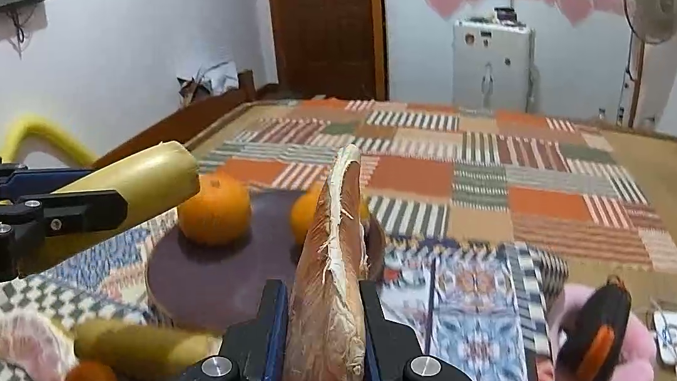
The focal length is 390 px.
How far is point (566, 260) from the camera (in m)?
0.543
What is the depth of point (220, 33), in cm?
229.0
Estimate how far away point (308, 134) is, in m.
1.113
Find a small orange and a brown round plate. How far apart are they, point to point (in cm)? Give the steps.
Small orange: at (216, 215), depth ≈ 31.4 cm
Brown round plate: at (206, 288), depth ≈ 28.9 cm
Offset in the image plane ≈ 5.6 cm
Depth offset = 31.4 - 28.9 = 2.5 cm
Total distance = √(offset in the image plane² + depth offset²) = √(5.6² + 2.5²) = 6.1 cm
